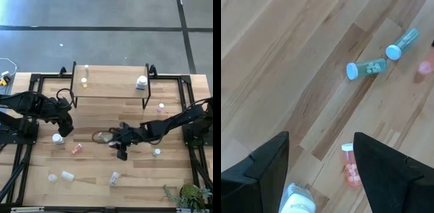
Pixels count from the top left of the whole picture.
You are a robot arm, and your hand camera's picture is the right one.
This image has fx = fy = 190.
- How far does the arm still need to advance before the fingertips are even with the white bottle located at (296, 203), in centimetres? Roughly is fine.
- 8 cm
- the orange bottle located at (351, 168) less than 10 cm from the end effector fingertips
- no
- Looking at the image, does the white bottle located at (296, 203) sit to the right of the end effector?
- no
